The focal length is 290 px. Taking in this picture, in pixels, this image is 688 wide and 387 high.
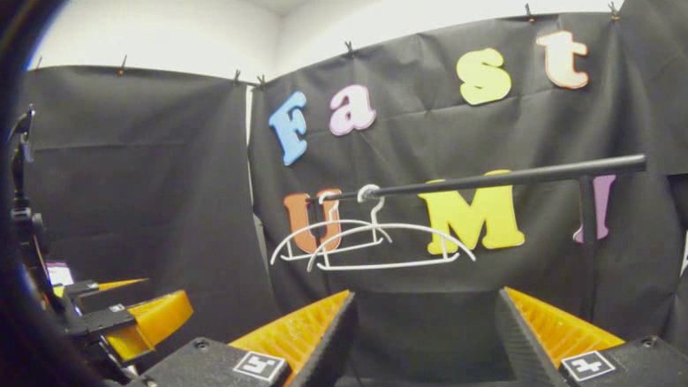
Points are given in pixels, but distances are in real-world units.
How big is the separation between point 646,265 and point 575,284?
25.8cm

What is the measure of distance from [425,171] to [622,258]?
0.71 m

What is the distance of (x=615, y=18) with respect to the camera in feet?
1.42

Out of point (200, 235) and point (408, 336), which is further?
point (200, 235)

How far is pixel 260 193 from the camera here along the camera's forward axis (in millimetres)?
1190

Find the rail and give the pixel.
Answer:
(503,178)

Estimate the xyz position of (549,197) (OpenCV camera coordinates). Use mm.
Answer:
(582, 18, 651)

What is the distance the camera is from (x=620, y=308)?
19.33 inches

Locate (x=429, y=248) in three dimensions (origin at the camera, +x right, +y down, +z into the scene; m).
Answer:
(0.264, 0.201, 0.847)

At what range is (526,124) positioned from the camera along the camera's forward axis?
0.67 m

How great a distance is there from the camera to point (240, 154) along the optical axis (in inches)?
48.06

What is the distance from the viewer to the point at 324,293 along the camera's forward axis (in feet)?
3.48

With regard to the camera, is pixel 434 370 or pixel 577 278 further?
pixel 434 370

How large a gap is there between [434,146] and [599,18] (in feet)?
2.73

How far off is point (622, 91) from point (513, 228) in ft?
2.00

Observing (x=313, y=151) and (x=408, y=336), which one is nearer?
(x=408, y=336)

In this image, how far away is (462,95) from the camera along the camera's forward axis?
793 millimetres

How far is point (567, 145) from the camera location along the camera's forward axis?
0.61 m
